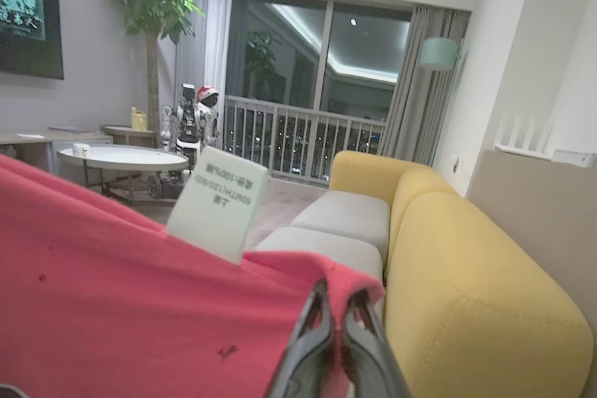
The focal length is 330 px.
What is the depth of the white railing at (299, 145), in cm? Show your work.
Actual size ≈ 80.1 cm
Edges: (294, 177), (306, 109)
Size in pixels = √((306 − 294)² + (177 − 109)²) = 69 px
Depth = focal length × actual size ÷ size in pixels = 330 × 80.1 ÷ 69 = 383.1 cm
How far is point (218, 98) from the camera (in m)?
3.572
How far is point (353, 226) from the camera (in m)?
1.847
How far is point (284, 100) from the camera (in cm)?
386.7
